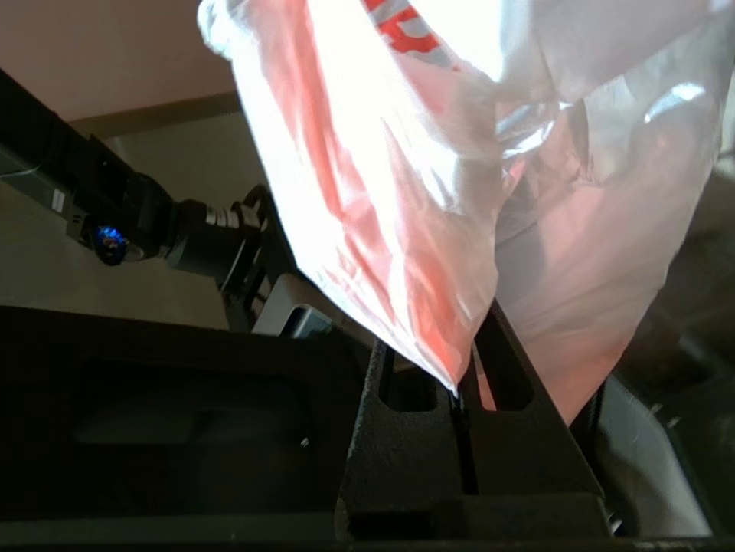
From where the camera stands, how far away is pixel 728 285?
44.0cm

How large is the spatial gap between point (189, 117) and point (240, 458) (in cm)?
55.4

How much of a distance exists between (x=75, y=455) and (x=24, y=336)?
8.4 centimetres

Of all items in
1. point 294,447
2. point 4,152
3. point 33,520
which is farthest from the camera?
point 4,152

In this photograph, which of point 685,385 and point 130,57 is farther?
point 130,57

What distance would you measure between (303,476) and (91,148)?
410 millimetres

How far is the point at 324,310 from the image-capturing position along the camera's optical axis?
1.487 ft

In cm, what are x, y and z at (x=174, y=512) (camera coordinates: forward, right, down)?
(24.3, -9.4, 11.6)

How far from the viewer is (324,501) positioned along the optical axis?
284mm

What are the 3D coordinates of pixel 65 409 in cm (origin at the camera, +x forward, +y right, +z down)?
(26.1, -15.7, 6.9)

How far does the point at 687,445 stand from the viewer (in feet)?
0.93

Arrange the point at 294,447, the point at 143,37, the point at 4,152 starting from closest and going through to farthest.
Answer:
the point at 294,447
the point at 4,152
the point at 143,37

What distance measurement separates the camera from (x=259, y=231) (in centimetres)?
59.1

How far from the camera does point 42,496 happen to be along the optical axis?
0.22 metres

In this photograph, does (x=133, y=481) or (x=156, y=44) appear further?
(x=156, y=44)

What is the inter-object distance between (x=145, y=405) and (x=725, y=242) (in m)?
0.54

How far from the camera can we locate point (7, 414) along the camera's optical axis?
24.4 cm

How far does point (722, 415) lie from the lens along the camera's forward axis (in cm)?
29.6

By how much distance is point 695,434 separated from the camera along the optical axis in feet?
0.94

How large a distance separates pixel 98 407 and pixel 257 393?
0.330ft

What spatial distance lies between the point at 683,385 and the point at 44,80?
2.424 ft

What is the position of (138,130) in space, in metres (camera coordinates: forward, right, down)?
(0.684, -0.312, -0.198)

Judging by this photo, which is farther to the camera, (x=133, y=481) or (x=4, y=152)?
(x=4, y=152)
